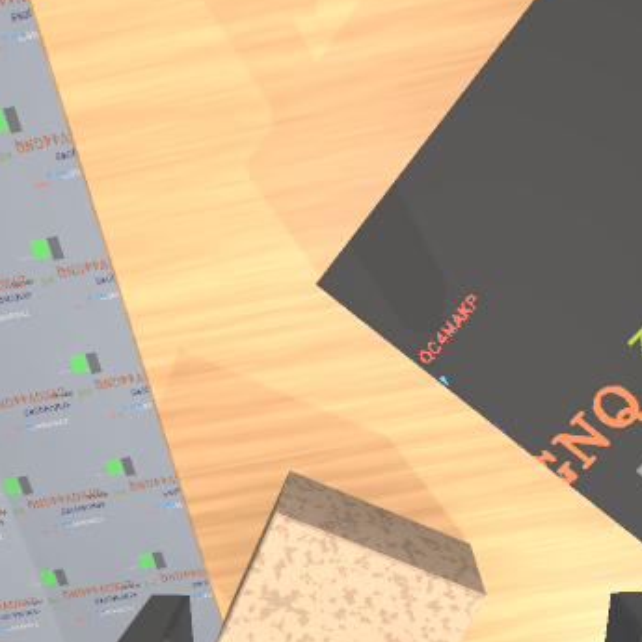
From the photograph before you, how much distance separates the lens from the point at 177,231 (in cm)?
17.3

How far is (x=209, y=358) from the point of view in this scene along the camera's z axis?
17.9 cm

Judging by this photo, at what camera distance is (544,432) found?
0.152 metres

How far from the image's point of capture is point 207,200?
171mm

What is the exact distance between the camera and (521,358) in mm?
149

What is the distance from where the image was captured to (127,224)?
0.174 metres

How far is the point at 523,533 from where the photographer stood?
179 mm

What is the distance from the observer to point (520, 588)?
182 mm

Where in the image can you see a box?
(350, 605)
